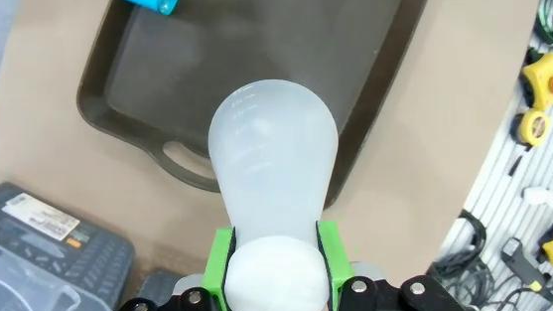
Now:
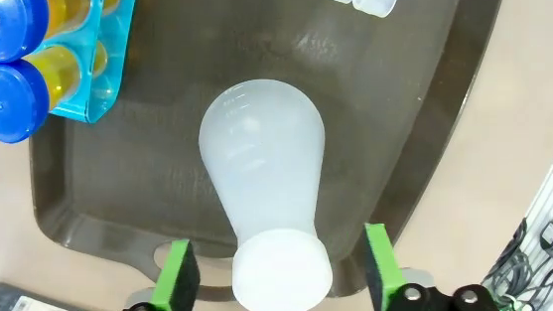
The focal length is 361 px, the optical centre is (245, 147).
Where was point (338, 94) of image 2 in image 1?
[317, 38]
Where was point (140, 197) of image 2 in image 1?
[164, 96]
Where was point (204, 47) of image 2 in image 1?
out of view
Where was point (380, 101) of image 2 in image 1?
[347, 48]
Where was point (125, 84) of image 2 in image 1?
[177, 7]
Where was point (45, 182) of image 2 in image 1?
[96, 66]
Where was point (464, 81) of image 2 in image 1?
[405, 36]
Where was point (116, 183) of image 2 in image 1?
[148, 82]
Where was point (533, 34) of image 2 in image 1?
[466, 23]
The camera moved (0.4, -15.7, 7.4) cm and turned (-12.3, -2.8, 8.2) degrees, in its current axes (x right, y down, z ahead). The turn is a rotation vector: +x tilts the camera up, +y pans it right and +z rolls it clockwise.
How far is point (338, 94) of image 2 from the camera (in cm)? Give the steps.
Same point in image 1: (317, 38)
Lens distortion: too large to triangulate
Estimated depth ≈ 24.0 cm
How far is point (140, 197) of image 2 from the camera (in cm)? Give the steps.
Same point in image 1: (164, 96)
Lens distortion: small
Corrected for the turn = (164, 96) rotated by (12.3, 2.8, -8.2) degrees = (166, 26)
Parallax in y = 26 − 197 = -171 px
Pixels from centre = 26 − 147 = -121 px
Depth = (focal length × move down − pixels from centre × move ahead) ÷ parallax = (361 × (-15.7) − (-121) × 7.4) ÷ (-171) = (-5667.7 − (-895.4)) ÷ (-171) = -4772.3 ÷ (-171) = 27.9 cm
